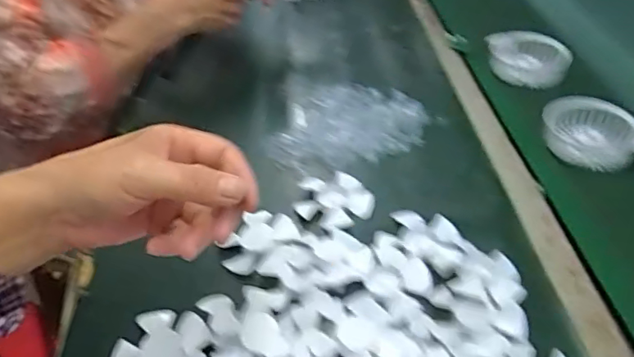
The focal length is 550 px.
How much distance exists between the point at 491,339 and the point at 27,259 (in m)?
0.32

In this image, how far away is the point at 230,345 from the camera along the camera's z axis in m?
0.41

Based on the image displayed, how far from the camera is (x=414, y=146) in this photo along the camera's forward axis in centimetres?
59.3

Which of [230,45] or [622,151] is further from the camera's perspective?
[230,45]

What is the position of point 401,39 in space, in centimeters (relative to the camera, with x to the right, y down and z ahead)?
(12.1, -19.9, 78.3)

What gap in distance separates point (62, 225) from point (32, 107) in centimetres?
31.5

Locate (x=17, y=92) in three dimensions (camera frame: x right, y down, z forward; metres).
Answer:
(-0.307, -0.088, 0.561)

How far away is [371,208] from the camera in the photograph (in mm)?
519

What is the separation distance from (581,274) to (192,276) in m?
0.33

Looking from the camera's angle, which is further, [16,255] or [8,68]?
[8,68]

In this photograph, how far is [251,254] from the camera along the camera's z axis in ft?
1.58

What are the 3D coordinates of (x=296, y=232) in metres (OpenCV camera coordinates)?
(-0.018, 0.049, 0.495)

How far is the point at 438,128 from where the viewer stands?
0.62 meters

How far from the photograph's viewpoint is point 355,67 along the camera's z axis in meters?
0.74

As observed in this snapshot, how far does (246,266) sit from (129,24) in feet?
1.21

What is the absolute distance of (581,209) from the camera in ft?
1.90

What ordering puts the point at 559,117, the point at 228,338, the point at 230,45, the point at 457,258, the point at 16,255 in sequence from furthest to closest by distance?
the point at 230,45 → the point at 559,117 → the point at 457,258 → the point at 228,338 → the point at 16,255

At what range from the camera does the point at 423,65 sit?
70.7cm

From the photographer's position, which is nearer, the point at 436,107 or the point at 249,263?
the point at 249,263

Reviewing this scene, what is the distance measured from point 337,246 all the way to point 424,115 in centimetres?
22.9

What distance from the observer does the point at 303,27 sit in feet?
2.77

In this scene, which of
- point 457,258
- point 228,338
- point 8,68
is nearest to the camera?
point 228,338

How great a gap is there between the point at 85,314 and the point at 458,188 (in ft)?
1.16
